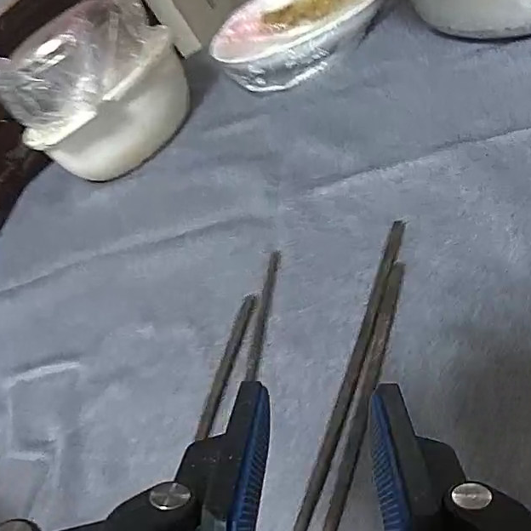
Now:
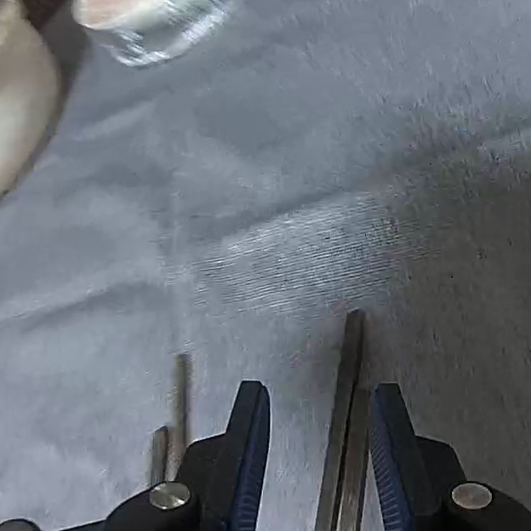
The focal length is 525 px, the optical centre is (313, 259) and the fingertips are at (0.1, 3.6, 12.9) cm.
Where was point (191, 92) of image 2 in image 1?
[299, 109]
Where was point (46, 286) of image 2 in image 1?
[162, 225]
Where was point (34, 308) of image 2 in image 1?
[150, 239]
